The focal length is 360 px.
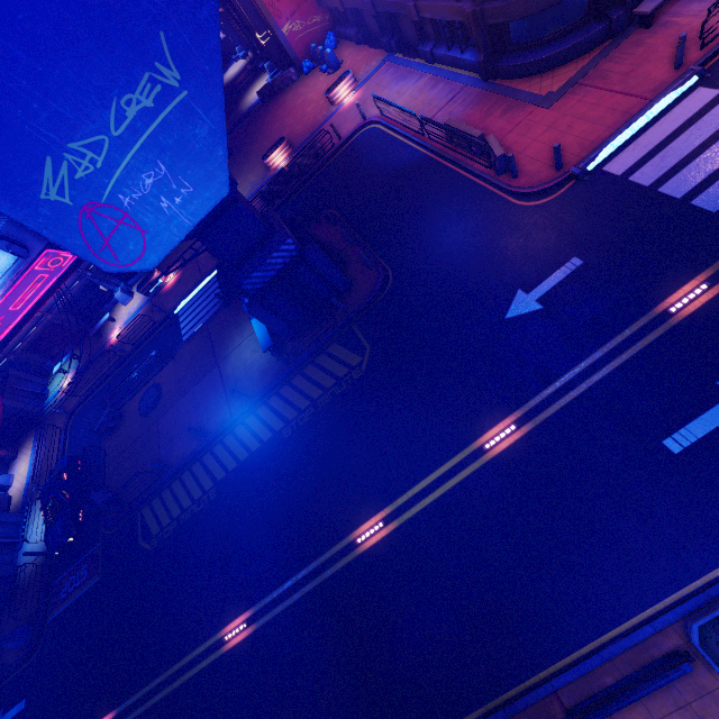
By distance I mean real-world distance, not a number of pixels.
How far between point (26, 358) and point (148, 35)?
34507 mm

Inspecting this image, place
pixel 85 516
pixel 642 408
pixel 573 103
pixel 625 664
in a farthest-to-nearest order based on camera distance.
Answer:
pixel 85 516
pixel 573 103
pixel 642 408
pixel 625 664

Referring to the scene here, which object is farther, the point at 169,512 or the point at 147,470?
the point at 147,470

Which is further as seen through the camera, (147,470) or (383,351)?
(147,470)

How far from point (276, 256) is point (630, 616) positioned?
594 inches

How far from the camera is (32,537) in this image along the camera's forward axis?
2219 centimetres

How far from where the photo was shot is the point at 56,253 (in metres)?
9.45

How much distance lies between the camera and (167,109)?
26.0 feet

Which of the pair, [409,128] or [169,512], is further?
[409,128]

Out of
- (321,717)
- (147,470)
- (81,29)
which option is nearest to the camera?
(81,29)

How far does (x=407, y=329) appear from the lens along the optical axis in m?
14.1

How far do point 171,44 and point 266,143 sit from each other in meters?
24.0

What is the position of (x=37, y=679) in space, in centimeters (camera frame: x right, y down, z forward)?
(-1515, 1504, 1692)

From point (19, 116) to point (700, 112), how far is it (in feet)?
60.9

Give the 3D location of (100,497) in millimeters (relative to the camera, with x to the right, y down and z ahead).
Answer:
(-13416, 7130, 18625)

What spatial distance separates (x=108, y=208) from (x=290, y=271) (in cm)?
710

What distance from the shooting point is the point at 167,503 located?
56.6 feet

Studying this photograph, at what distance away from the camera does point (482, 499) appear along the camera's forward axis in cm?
1031

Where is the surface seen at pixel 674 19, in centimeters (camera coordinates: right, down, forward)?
(1174, -1266, 1339)

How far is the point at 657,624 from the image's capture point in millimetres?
7484

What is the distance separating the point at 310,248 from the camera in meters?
14.7

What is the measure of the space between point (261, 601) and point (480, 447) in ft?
30.6

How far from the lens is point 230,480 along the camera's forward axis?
51.6 ft
